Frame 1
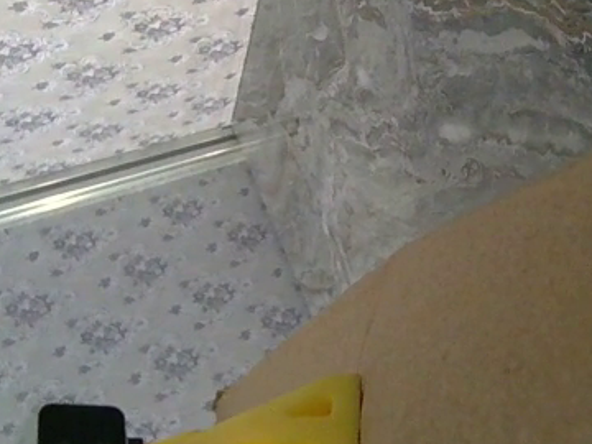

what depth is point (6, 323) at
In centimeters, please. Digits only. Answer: 74.8
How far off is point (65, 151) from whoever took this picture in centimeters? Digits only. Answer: 75.0
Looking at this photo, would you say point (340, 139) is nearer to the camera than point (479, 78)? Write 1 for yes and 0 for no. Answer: 0
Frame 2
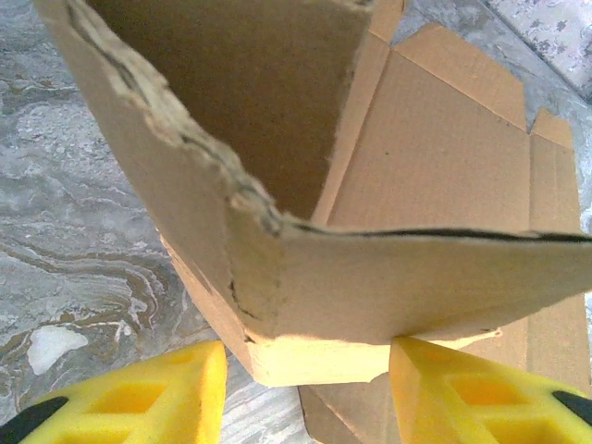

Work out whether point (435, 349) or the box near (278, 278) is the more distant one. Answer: point (435, 349)
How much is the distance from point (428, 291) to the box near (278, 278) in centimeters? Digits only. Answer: 2.7
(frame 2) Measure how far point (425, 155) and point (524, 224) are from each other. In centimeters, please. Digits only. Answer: 10.4
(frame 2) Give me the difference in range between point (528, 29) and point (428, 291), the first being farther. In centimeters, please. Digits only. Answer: 48.3
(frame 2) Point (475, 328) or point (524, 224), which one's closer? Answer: point (475, 328)
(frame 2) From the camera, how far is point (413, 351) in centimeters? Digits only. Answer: 8.0
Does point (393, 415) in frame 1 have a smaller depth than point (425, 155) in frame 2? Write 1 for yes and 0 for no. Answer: 1
